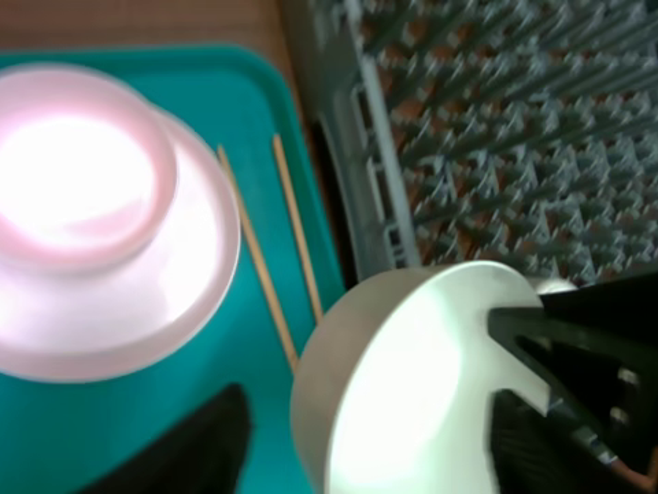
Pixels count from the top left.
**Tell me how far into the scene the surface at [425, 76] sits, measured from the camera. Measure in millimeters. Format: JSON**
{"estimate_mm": 401}

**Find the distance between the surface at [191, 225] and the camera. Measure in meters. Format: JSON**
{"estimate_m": 0.334}

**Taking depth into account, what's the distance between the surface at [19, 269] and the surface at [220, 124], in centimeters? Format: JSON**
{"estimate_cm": 16.5}

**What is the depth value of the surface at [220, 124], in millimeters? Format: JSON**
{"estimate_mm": 353}

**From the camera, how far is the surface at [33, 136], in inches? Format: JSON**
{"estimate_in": 12.1}

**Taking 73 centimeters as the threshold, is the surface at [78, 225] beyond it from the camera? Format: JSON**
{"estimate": false}

